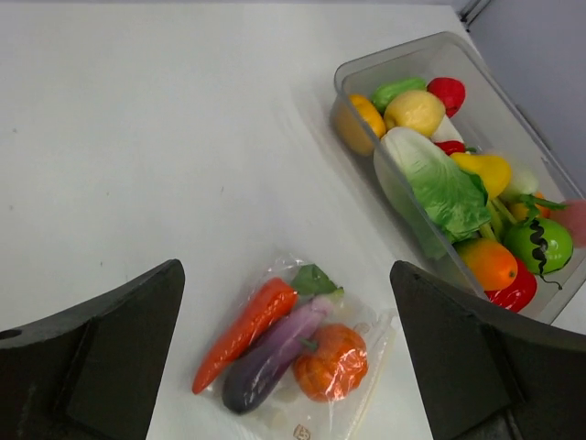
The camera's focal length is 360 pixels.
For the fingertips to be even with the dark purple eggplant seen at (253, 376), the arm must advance 1 inch.
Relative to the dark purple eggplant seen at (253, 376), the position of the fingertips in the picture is higher.
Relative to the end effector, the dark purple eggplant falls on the left.
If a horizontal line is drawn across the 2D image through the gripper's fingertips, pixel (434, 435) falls below it.
